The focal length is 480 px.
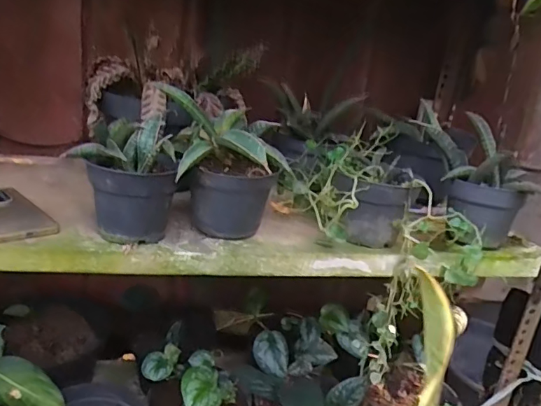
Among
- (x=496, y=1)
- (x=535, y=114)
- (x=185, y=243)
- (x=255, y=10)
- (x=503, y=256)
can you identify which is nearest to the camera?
(x=185, y=243)

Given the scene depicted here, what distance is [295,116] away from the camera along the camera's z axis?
2.830ft

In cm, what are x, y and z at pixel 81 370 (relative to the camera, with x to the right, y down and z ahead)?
(-34.6, 30.7, 86.6)

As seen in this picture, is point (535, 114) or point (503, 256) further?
point (535, 114)

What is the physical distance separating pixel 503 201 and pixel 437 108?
0.397 m

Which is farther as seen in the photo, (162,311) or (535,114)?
(535,114)

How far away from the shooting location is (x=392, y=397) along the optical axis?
906 mm

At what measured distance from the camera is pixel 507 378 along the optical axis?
2.690 feet

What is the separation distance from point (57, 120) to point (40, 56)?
142mm

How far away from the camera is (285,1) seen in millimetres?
1045

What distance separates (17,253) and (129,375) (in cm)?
51.9

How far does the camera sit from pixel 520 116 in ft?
4.000

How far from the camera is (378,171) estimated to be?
0.706 m

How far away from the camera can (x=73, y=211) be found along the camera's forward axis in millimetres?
642

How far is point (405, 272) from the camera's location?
0.678 metres

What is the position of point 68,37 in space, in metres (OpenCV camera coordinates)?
(-0.458, -0.375, 1.071)

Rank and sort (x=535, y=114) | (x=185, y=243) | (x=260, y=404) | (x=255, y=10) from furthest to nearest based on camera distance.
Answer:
(x=535, y=114) → (x=255, y=10) → (x=260, y=404) → (x=185, y=243)

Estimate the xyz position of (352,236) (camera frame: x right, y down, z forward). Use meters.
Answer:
(0.114, 0.046, 0.681)

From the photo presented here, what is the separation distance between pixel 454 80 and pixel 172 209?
2.182ft

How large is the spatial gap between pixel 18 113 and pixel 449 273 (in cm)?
90.6

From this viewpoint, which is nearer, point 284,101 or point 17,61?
point 284,101

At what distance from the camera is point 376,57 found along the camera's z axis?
3.574 ft

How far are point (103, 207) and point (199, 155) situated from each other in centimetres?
13.3
